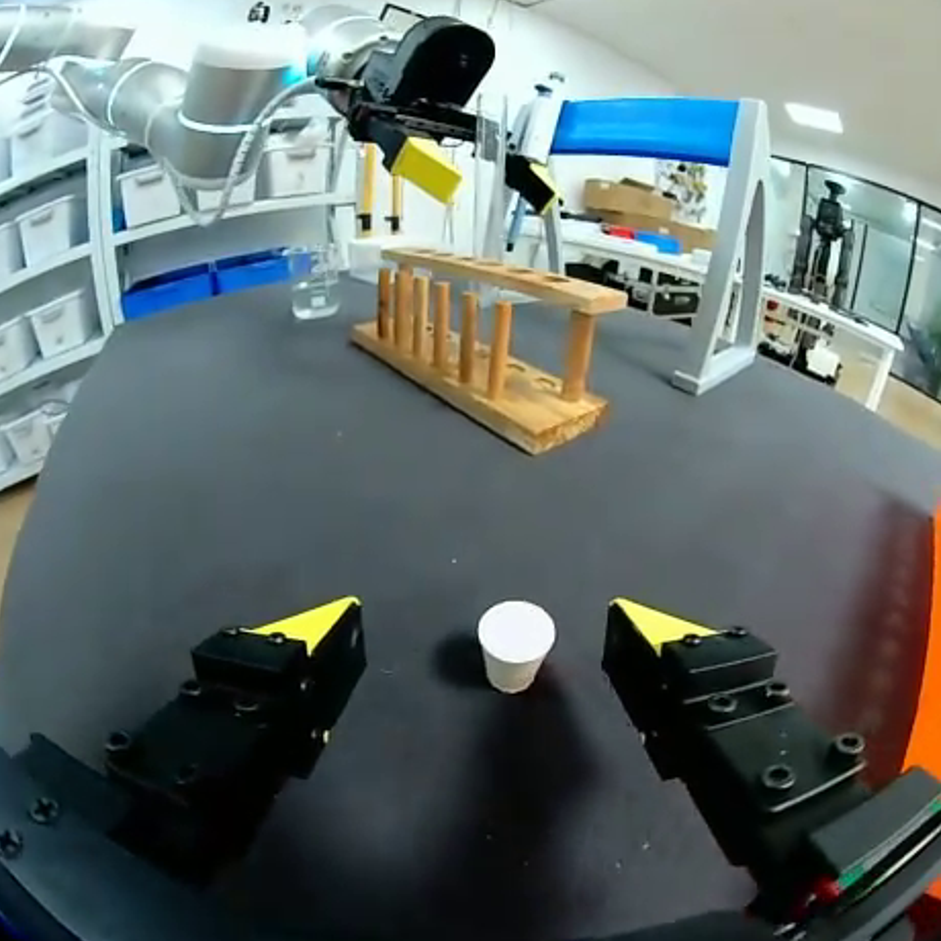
gripper opening for the wooden rack: 9.5 cm
farther from viewpoint the blue bar at (x=622, y=127) vs the wooden rack: the blue bar
